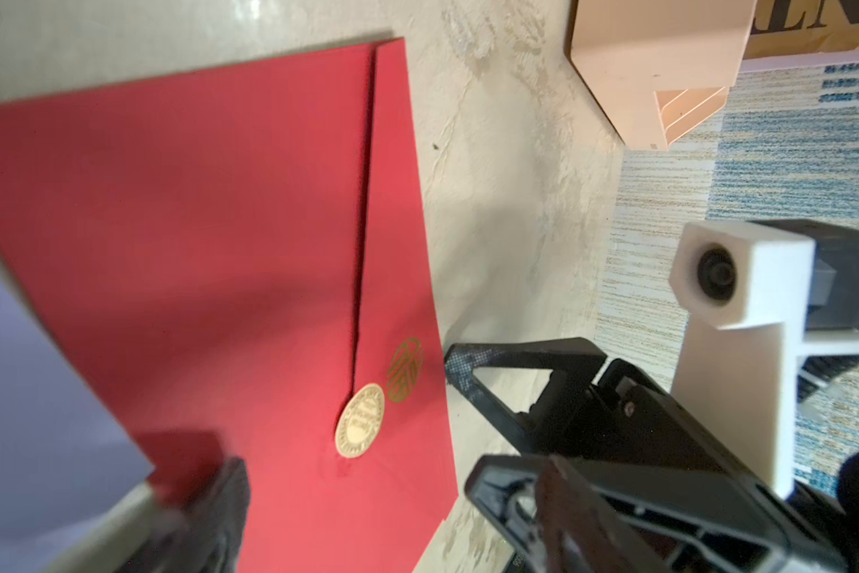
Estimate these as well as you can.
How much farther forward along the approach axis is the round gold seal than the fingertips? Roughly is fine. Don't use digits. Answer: Three centimetres.
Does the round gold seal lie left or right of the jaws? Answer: Left.
